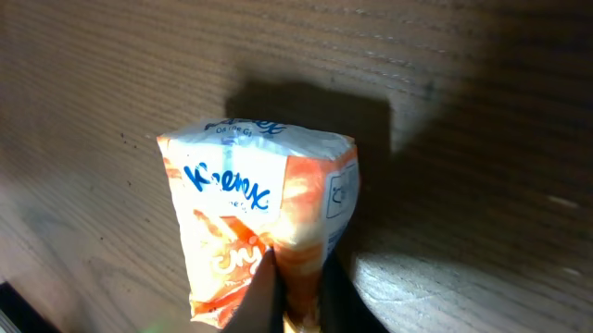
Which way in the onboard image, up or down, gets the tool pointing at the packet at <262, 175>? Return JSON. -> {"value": "up"}
